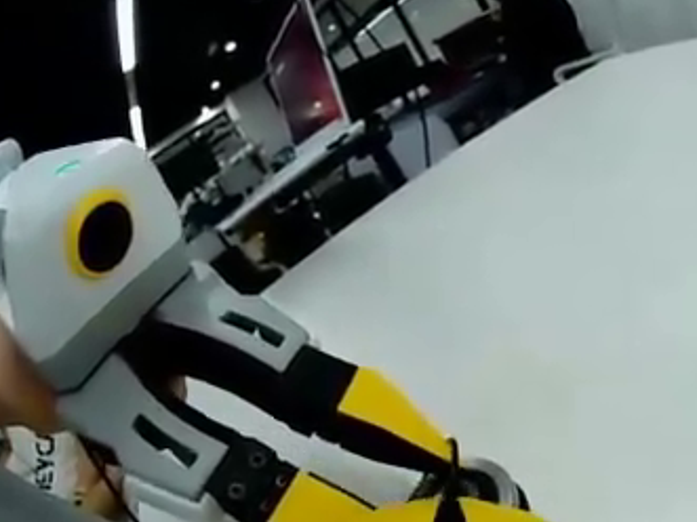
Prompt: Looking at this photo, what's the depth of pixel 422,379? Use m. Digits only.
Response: 0.229

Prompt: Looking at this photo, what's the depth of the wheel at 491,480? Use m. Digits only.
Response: 0.123

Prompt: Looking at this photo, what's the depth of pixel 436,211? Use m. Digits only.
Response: 0.472

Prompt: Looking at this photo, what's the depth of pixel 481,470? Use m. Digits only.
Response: 0.128

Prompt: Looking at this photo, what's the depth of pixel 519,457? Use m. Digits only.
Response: 0.148

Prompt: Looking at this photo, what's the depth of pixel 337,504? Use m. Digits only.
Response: 0.113

